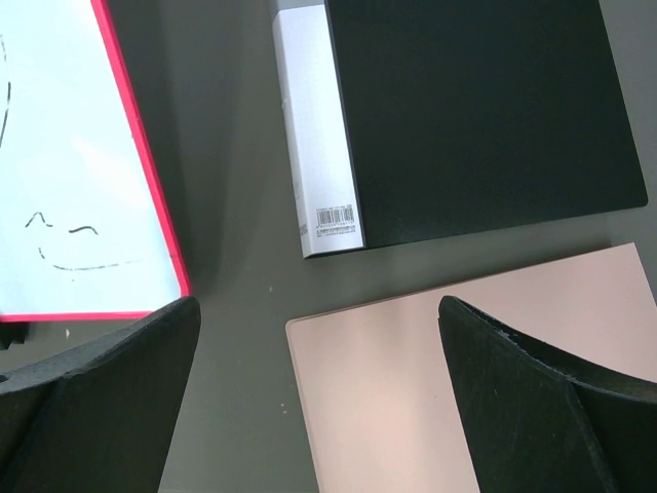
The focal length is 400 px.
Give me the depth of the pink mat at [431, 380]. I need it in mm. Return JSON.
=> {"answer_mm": 271}
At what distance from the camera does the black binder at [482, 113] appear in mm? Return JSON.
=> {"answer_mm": 288}
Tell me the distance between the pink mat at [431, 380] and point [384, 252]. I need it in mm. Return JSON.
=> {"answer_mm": 94}
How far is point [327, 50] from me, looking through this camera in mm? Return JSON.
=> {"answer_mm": 292}
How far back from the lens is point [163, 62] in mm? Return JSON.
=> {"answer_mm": 322}
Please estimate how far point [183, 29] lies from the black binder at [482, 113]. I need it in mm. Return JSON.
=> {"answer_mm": 245}
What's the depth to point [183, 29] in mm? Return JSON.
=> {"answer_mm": 323}
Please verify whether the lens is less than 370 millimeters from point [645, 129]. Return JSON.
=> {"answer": true}
